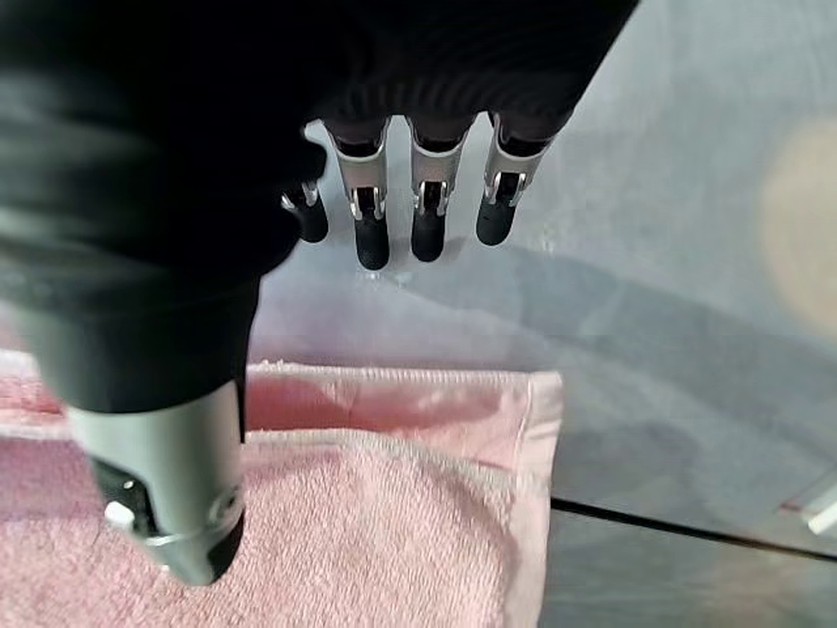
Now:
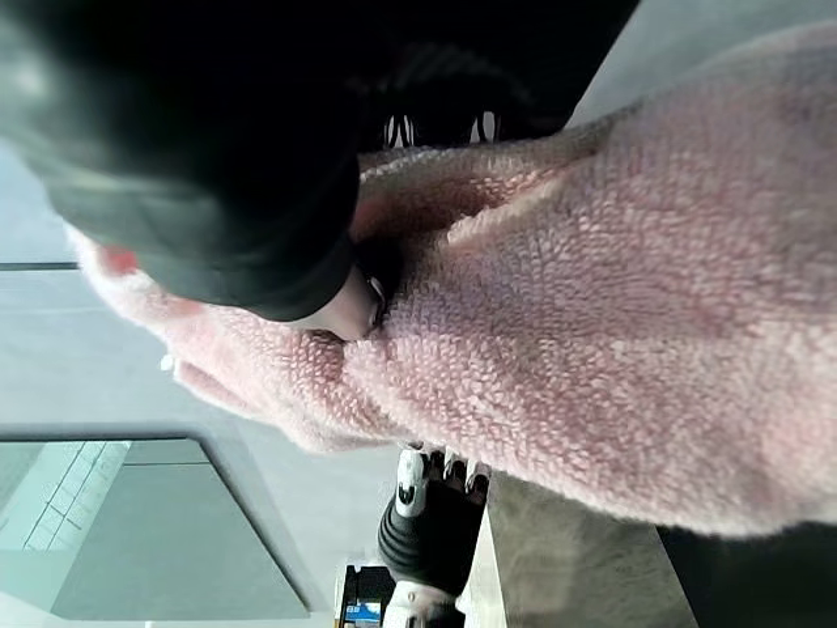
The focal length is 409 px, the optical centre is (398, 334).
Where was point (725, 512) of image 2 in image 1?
out of view
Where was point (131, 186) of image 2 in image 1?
moved
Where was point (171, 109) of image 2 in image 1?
on the gripper
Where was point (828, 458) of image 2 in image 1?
out of view
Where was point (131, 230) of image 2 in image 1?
moved
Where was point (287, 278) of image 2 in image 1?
on the gripper
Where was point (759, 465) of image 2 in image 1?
out of view
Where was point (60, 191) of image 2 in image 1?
out of view
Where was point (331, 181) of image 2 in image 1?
on the gripper
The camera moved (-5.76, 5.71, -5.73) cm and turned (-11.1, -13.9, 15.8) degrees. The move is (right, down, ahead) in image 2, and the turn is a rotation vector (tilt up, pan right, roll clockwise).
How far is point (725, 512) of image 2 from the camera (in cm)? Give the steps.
In image 1: out of view, so can't triangulate
Depth ≈ 10.3 cm
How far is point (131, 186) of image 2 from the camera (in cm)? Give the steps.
In image 1: it moved, so can't triangulate
Depth ≈ 5.0 cm
